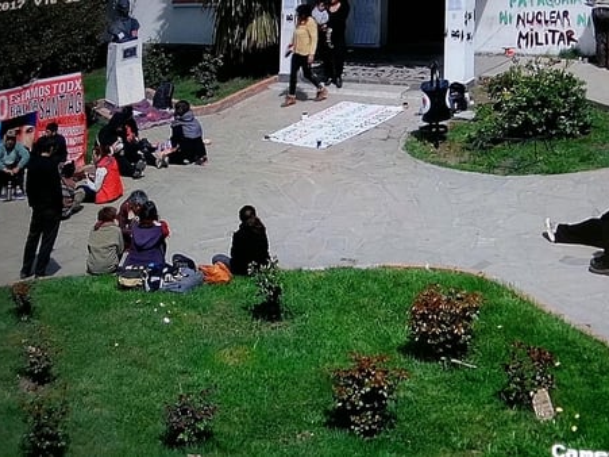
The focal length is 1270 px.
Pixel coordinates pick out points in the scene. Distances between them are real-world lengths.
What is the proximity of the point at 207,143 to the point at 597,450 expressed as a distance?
11178 mm

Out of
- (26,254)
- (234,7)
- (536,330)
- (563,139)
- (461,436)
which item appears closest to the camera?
(461,436)

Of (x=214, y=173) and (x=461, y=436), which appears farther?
(x=214, y=173)

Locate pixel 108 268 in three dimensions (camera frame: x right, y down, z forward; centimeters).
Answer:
(-202, 41, 1316)

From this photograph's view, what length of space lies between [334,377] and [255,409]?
2.11ft

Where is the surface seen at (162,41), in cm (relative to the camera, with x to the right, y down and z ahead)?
(-286, -377, 2568)

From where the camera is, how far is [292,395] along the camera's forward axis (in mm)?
9878

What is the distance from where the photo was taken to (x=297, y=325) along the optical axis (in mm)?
11378

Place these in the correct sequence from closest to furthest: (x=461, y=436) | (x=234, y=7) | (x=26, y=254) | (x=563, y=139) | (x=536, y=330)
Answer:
(x=461, y=436) → (x=536, y=330) → (x=26, y=254) → (x=563, y=139) → (x=234, y=7)

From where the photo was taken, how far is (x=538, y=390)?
9.36m

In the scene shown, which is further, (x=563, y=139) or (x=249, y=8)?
(x=249, y=8)

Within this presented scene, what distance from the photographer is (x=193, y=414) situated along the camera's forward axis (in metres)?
8.96

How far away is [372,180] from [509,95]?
8.59 ft

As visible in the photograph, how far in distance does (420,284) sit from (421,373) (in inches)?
85.6

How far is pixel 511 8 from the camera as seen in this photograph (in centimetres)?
2277

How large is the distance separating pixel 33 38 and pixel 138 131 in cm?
260

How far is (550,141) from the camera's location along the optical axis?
1733 cm

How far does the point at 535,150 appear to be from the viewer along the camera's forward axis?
1709cm

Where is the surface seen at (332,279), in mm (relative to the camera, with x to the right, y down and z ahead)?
(282, 504, 12645)

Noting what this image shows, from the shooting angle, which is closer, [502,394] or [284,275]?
[502,394]

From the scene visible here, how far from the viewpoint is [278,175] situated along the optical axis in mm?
17134

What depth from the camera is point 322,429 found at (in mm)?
9280

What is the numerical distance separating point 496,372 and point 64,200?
23.7 feet
